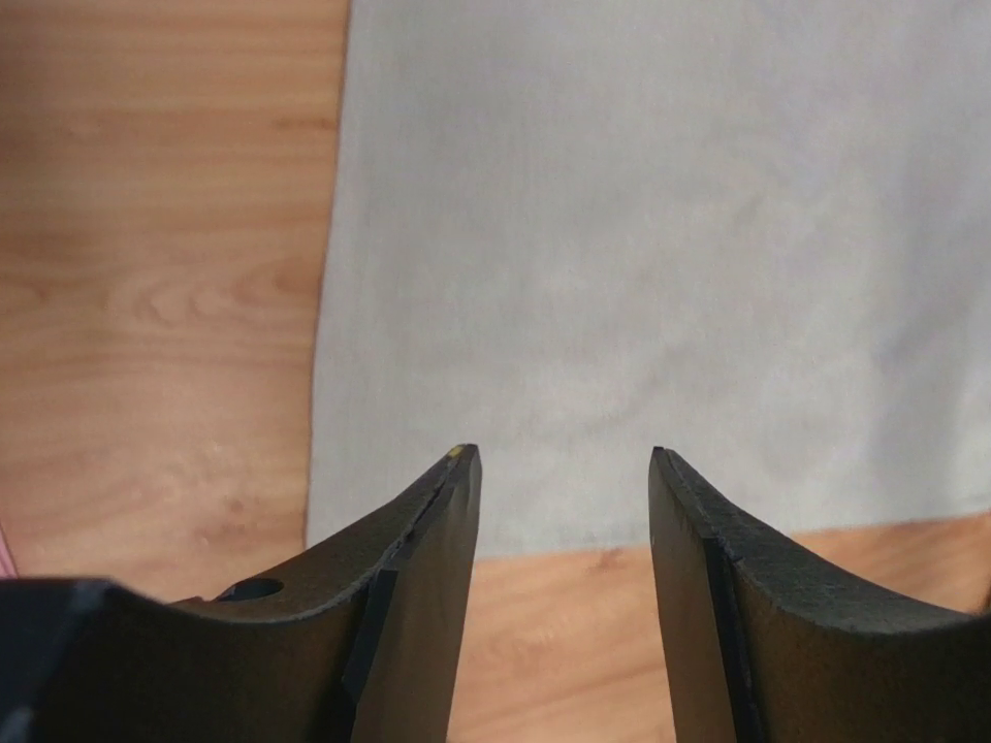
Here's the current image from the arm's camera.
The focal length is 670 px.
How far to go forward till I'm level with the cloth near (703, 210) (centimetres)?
Approximately 22.6 cm.
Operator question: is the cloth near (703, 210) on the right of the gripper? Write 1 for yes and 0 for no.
1
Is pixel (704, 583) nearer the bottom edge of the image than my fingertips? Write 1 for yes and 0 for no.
1.
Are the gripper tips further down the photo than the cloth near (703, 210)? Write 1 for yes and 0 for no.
1.
